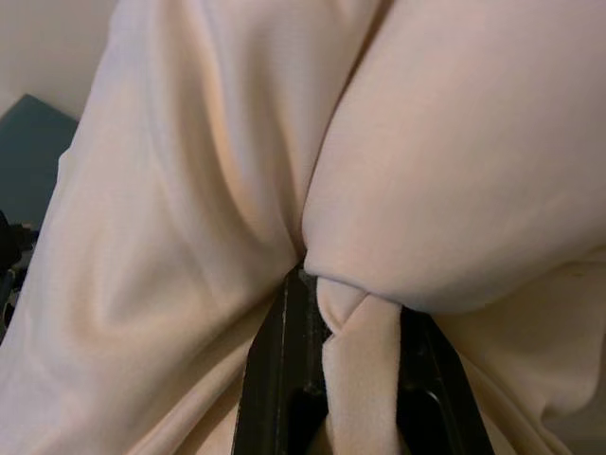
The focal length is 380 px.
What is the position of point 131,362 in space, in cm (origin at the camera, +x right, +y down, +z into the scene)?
(-3.7, 3.0, 8.1)

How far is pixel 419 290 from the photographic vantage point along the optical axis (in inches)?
2.55

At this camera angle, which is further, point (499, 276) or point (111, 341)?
point (111, 341)

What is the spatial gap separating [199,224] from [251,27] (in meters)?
0.040

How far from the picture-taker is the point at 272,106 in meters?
0.075

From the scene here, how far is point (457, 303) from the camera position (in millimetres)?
67

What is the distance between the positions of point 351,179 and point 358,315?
0.077 feet

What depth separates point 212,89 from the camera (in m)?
0.079

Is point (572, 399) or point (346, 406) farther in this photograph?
point (572, 399)

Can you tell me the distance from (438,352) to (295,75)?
0.057 meters

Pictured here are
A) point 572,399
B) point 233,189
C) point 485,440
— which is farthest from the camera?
point 572,399

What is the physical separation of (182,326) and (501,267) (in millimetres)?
64

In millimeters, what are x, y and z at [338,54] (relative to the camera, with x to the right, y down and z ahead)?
(6, -31, 70)

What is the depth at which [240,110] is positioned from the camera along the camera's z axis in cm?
7.6

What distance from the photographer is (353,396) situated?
61 millimetres

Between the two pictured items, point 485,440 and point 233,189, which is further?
point 233,189

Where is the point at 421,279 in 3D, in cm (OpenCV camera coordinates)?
(2.0, 0.9, 6.4)

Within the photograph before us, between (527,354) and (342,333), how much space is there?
0.240ft

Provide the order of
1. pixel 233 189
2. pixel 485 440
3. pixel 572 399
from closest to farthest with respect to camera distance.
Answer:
pixel 485 440
pixel 233 189
pixel 572 399

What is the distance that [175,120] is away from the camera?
7.9 cm

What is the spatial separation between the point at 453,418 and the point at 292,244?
0.145 ft

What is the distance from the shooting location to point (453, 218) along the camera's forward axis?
60 mm

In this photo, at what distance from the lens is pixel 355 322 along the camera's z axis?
0.064m
